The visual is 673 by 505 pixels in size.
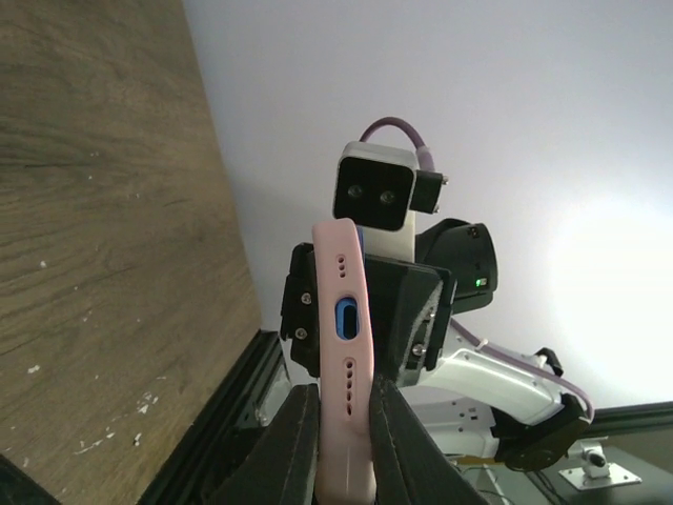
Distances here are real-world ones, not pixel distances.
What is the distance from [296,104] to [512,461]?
64.2 centimetres

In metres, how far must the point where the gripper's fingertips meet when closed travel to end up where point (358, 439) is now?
0.01

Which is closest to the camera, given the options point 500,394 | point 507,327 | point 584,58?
point 500,394

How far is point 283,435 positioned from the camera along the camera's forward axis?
6.7cm

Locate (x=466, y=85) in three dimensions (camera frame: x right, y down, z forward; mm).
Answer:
(217, -295, 708)

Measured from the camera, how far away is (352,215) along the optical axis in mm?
235

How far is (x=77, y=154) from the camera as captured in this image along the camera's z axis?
370 millimetres

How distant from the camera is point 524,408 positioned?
0.44m

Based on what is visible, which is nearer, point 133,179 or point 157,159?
point 133,179

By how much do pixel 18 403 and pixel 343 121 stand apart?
2.035ft

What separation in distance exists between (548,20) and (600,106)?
169 mm

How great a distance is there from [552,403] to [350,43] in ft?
2.07

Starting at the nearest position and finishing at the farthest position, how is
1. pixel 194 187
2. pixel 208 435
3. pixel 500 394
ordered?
1. pixel 500 394
2. pixel 208 435
3. pixel 194 187

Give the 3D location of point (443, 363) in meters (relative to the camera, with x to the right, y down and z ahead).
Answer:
(0.095, 0.100, 0.383)

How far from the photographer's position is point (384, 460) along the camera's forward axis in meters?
0.06

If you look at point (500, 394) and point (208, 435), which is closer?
point (500, 394)

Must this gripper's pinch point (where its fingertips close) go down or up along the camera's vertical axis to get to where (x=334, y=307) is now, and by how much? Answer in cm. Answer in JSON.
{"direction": "up", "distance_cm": 2.3}

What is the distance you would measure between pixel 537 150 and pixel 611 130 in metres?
0.12

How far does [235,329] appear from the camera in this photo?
64.3cm

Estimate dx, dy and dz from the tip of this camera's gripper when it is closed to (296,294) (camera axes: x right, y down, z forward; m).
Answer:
(-0.028, -0.011, 0.159)

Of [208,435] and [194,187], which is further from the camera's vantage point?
[194,187]

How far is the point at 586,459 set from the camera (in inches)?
32.22

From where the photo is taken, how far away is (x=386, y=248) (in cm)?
25.5

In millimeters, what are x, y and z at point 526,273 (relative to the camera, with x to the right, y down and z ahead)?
(346, 31, 766)

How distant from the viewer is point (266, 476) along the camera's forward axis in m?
0.06

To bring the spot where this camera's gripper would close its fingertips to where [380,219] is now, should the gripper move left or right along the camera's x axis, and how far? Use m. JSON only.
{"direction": "right", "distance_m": 0.022}

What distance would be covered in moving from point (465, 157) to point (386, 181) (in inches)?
22.10
